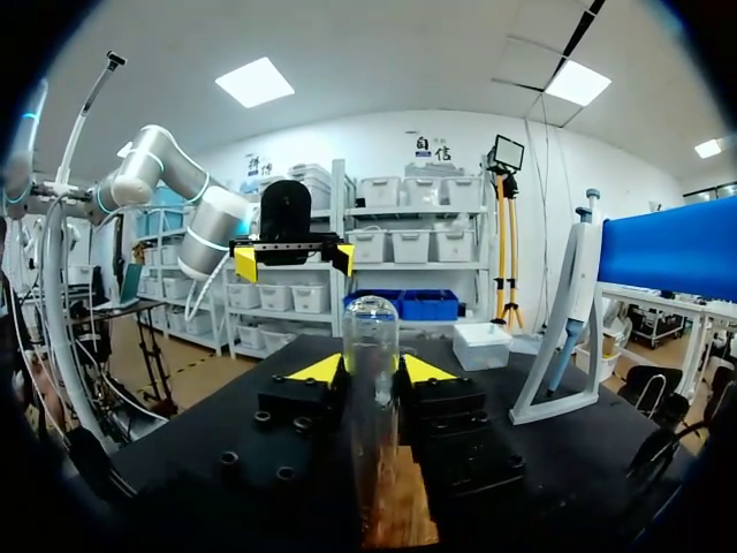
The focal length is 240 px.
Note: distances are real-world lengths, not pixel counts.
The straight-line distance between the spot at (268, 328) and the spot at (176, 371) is 3.5 feet.
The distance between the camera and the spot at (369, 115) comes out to 7.6 feet.
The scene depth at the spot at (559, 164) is 6.6 feet.
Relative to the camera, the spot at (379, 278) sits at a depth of 7.7 feet.
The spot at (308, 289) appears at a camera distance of 6.3 feet.
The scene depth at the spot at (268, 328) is 6.9 feet.
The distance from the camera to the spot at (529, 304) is 6.9 feet.
